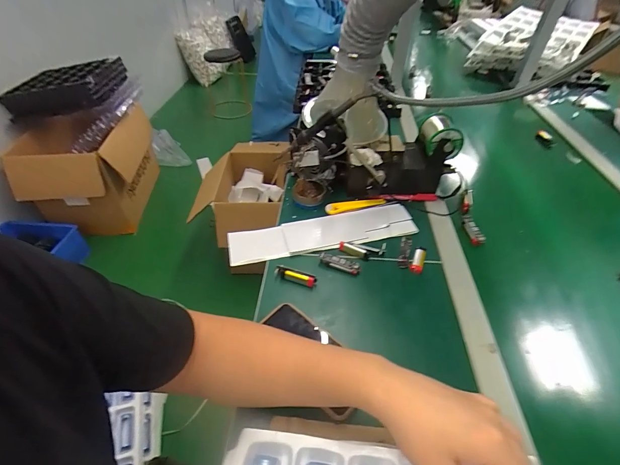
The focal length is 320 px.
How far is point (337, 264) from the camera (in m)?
0.523
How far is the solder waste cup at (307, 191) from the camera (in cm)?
64.4
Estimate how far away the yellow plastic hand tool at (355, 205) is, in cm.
64.2
